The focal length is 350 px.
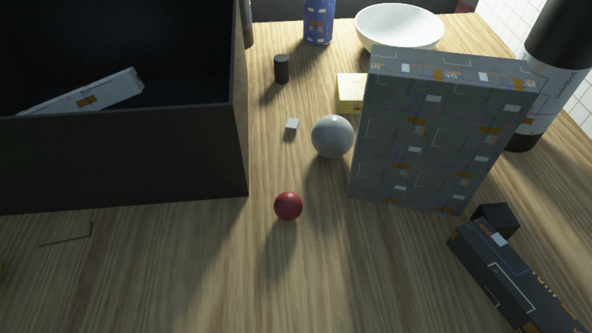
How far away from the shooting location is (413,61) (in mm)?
360

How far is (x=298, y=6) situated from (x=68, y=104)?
25.44 inches

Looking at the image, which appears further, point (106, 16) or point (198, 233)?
point (106, 16)

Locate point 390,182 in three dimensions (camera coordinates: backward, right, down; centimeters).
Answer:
(-46.1, 12.4, 2.0)

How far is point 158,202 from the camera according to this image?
0.500 metres

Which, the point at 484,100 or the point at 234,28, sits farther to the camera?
the point at 234,28

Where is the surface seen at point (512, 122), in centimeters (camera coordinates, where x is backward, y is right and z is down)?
(-35.5, 21.9, -4.4)

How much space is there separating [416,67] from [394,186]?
0.170 meters

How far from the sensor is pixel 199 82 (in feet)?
2.244

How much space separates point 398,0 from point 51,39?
32.81 inches

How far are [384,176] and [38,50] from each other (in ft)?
2.068

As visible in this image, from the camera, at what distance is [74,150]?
0.409 meters

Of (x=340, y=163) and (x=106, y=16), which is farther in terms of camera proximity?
(x=106, y=16)

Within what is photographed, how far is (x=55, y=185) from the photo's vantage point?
45.3 centimetres

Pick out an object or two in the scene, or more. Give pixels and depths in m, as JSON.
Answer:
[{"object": "bowl", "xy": [398, 26], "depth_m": 0.785}, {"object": "box", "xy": [93, 95], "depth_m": 0.553}, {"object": "hex key", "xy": [70, 240], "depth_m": 0.462}, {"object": "block", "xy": [292, 125], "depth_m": 0.588}]

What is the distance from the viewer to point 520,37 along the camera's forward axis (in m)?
0.731

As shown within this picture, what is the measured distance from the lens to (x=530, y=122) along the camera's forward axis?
51.7 centimetres

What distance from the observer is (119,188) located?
0.469 meters
